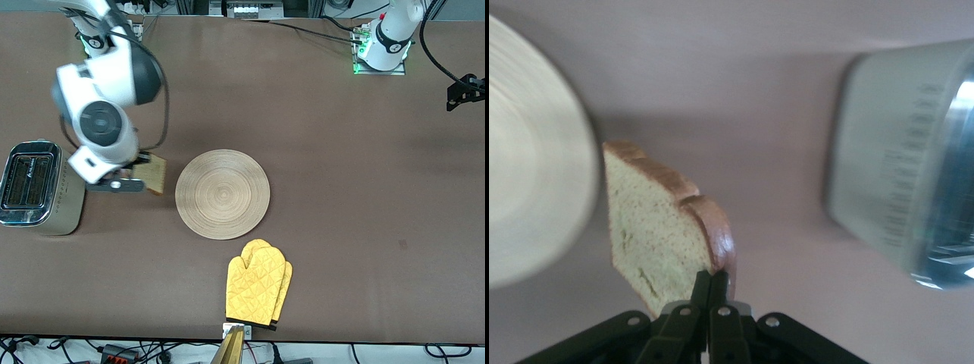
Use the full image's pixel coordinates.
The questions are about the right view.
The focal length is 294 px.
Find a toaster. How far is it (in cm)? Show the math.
Position in the image: (902, 189)
Edge pixels: (898, 49), (898, 266)
Apparent span = 266 − 49 = 217 px
Actual span ≈ 22.6 cm
Depth = focal length × actual span / apparent span = 294 × 22.6 / 217 = 30.6 cm
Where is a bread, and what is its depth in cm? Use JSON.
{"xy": [652, 231], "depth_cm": 18.2}
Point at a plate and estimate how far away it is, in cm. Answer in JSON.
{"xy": [527, 197], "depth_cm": 32.0}
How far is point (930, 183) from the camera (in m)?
0.267
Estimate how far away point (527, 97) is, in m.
0.293
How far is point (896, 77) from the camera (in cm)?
29.1
